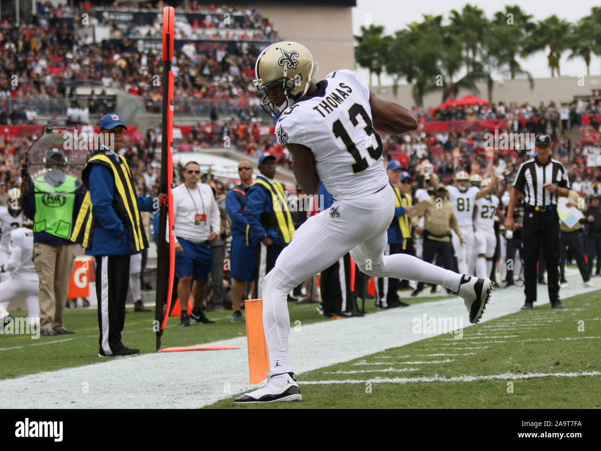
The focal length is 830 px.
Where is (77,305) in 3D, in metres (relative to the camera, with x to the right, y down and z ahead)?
(-3.91, 1.40, 14.58)

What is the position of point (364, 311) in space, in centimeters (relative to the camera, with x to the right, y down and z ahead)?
(85, 114, 1107)

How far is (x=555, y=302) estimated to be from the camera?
9953 mm

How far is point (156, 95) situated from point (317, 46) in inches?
1070

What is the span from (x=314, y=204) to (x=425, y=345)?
405 centimetres

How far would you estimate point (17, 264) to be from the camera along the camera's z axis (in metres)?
10.2

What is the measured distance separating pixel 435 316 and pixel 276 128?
5.97 meters

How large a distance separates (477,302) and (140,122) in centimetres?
2826

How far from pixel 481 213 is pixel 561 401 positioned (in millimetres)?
11157

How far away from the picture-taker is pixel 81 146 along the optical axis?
29.8 feet

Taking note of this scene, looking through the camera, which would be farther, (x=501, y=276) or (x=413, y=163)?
(x=413, y=163)

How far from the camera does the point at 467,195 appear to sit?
14.9 meters

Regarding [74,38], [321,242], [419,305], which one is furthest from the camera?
[74,38]

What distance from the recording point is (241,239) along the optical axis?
444 inches

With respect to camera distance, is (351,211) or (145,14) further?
(145,14)

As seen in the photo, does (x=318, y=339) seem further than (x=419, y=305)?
No

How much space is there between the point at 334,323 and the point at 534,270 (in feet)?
8.27

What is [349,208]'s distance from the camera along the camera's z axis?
4.70 metres

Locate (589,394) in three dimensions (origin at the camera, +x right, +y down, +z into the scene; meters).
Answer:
(1.48, 0.86, 4.27)

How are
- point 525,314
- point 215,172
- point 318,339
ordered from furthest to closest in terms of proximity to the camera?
1. point 215,172
2. point 525,314
3. point 318,339

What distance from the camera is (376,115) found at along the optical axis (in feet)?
16.5
